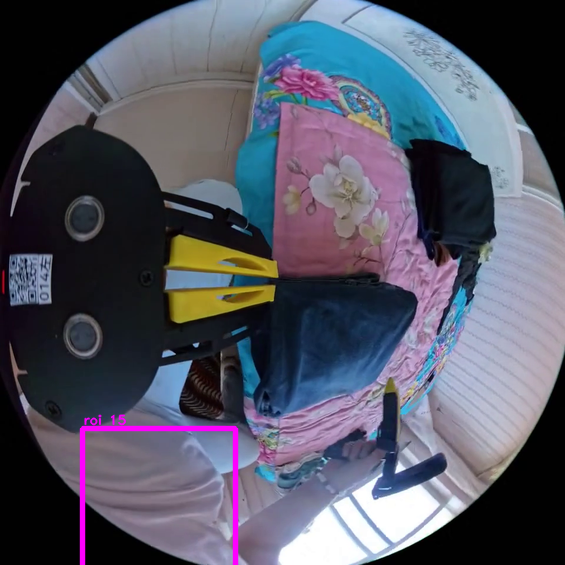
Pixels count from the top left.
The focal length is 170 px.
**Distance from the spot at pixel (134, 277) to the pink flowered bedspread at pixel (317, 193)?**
30.7cm

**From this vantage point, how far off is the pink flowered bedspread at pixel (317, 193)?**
27.2cm

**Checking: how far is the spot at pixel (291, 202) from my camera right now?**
28.0cm

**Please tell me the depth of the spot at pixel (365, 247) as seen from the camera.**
32.6cm

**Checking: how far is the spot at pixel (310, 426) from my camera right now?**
51.8cm

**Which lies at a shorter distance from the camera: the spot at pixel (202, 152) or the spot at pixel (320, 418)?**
The spot at pixel (320, 418)

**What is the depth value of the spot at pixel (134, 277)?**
4.3cm

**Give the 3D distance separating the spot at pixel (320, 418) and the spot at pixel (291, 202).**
74.1cm

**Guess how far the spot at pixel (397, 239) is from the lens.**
34.6cm

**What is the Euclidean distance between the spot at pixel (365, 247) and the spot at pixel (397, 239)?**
11.9cm

